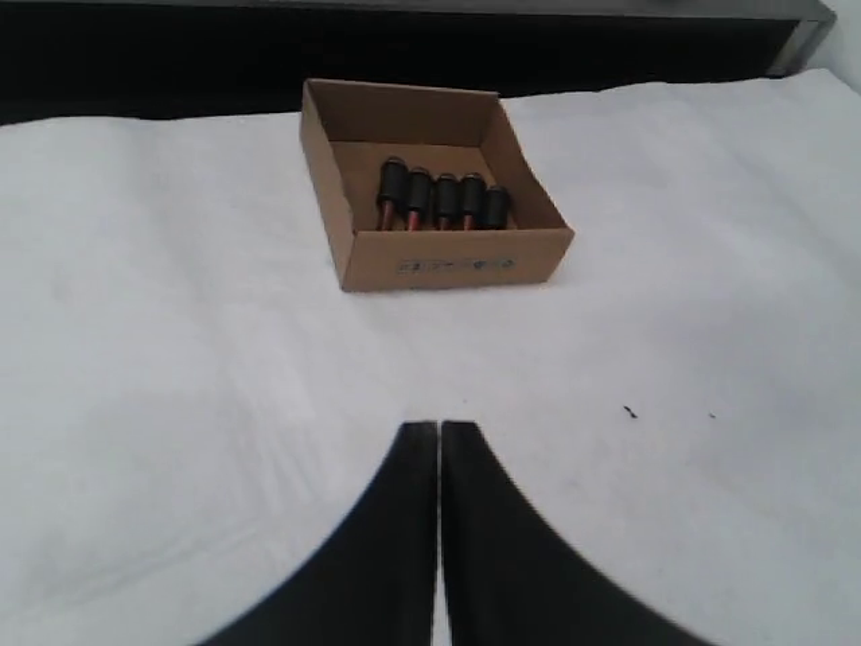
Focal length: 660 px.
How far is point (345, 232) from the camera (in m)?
0.391
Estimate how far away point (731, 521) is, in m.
0.386
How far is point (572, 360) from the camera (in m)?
0.432
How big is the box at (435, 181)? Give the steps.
Real span ≈ 15.6 cm
Endpoints: (313, 187), (536, 177)
Apparent span = √((536 - 313)² + (187 - 177)²) = 223 px
